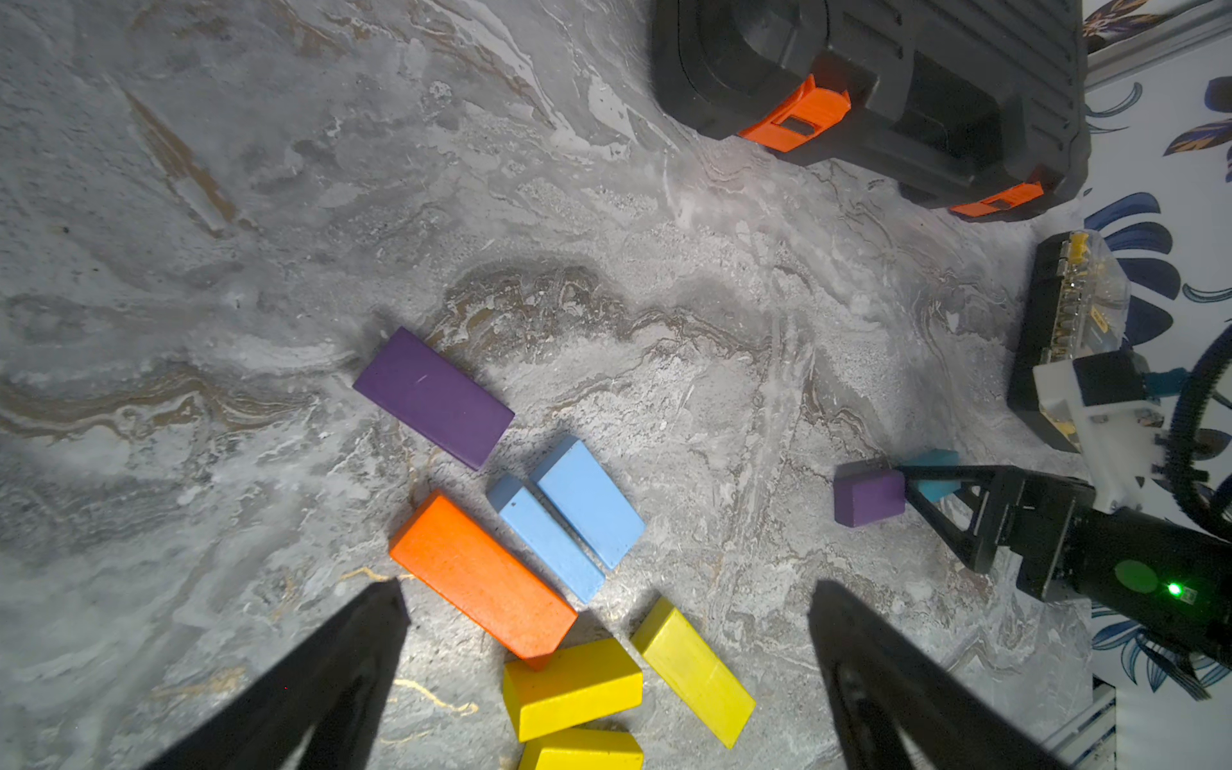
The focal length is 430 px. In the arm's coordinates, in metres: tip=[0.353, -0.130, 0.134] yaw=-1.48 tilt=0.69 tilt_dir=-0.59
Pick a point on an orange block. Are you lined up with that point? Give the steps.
Orange block: pixel (443, 547)
Going straight down, the gripper lands at: (503, 506)
Gap right in the image ≈ -0.023 m
Gap up in the image ≈ -0.016 m
Image right, in the arm's axes = (cos(yaw), sin(yaw)) = (cos(-1.48), sin(-1.48)) = (0.091, -0.996)
Image up, in the arm's axes = (-sin(yaw), cos(yaw)) = (0.996, 0.091)
Move = gap right × image right + gap up × image up = -0.023 × (0.091, -0.996) + (-0.016) × (0.996, 0.091) = (-0.018, 0.021) m
Goal = tip + move = (0.353, -0.130) + (-0.018, 0.021) = (0.335, -0.109) m
Length of the move = √((-0.018)² + 0.021²) = 0.028 m
Lined up (within 0.02 m)? 0.028 ≥ 0.02, so no
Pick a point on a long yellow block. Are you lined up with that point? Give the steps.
Long yellow block: pixel (669, 643)
Going straight down, the gripper lands at: (503, 506)
Gap right in the image ≈ 0.093 m
Gap up in the image ≈ -0.083 m
Image right, in the arm's axes = (cos(yaw), sin(yaw)) = (cos(-1.48), sin(-1.48)) = (0.091, -0.996)
Image up, in the arm's axes = (-sin(yaw), cos(yaw)) = (0.996, 0.091)
Move = gap right × image right + gap up × image up = 0.093 × (0.091, -0.996) + (-0.083) × (0.996, 0.091) = (-0.074, -0.100) m
Goal = tip + move = (0.353, -0.130) + (-0.074, -0.100) = (0.279, -0.230) m
Length of the move = √((-0.074)² + (-0.100)²) = 0.124 m
Lined up (within 0.02 m)? 0.124 ≥ 0.02, so no
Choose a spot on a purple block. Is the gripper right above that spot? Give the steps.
Purple block: pixel (412, 383)
Going straight down, the gripper lands at: (503, 506)
Gap right in the image ≈ -0.035 m
Gap up in the image ≈ 0.047 m
Image right, in the arm's axes = (cos(yaw), sin(yaw)) = (cos(-1.48), sin(-1.48)) = (0.091, -0.996)
Image up, in the arm's axes = (-sin(yaw), cos(yaw)) = (0.996, 0.091)
Move = gap right × image right + gap up × image up = -0.035 × (0.091, -0.996) + 0.047 × (0.996, 0.091) = (0.044, 0.039) m
Goal = tip + move = (0.353, -0.130) + (0.044, 0.039) = (0.397, -0.091) m
Length of the move = √(0.044² + 0.039²) = 0.059 m
Lined up (within 0.02 m)? 0.059 ≥ 0.02, so no
